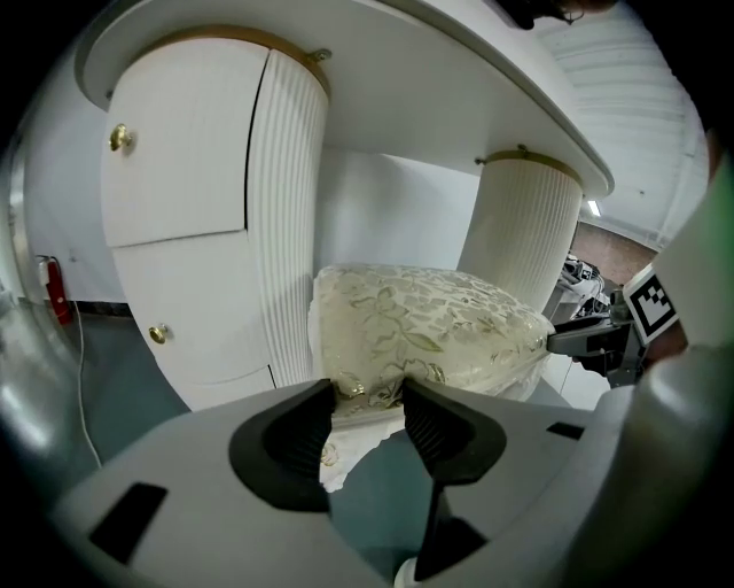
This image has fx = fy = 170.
Which object, point <383, 155> or the ribbed white pedestal at <288, 217>, has more distance to the camera?
point <383, 155>

What's the distance to point <383, 134> from the camera position (cm)? Number only.
34.2

What's the camera's distance to point <400, 223> (cm)? Number only.
63.4

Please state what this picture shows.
The picture shows a gripper handling a floral-patterned fabric item in front of white furniture with ribbed supports.

Estimate the distance from the camera to point <281, 162>. I need it in cm. Number only.
16.5

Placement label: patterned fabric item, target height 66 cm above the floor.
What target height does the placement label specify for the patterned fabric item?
The specified target height is 66 cm.

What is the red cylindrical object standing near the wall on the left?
A fire extinguisher.

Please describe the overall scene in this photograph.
A gripper with black fingers is holding a pale fabric item with a floral pattern in front of a white piece of furniture. The furniture has a rounded top resting on ribbed supports, and a second gripper is visible at the right, near the other end of the fabric. The floor is a dark greenish colour, and a red fire extinguisher stands near the wall at the left.

